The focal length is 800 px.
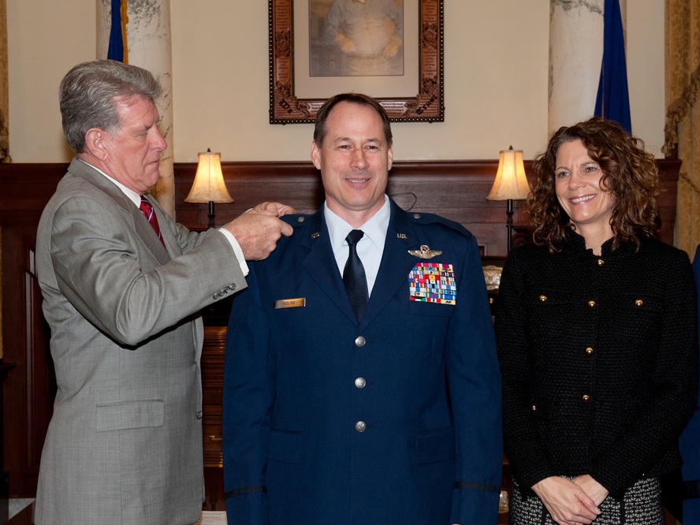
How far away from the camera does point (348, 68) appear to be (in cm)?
614

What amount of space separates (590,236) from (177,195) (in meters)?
4.26

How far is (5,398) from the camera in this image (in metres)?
5.79

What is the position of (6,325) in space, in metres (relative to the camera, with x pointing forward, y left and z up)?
(5.81, 2.50, -0.46)

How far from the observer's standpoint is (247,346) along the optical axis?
7.14ft

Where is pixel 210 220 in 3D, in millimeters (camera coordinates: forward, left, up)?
(5472, 959, 289)

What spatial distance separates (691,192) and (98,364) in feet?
16.4

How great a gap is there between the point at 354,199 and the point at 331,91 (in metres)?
4.09

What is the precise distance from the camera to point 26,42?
614 centimetres

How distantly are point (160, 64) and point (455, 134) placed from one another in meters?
2.27

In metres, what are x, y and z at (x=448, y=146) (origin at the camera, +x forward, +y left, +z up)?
(6.17, -0.76, 0.90)

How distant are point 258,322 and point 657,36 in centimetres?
509

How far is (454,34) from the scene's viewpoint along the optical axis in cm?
617

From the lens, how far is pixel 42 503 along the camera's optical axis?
7.34ft

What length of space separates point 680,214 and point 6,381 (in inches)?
201

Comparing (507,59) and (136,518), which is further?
(507,59)

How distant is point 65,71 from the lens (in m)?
6.13

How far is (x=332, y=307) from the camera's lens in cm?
215

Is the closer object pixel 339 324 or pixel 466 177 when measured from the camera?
pixel 339 324

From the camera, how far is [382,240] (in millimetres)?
2270

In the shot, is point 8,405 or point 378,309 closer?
point 378,309
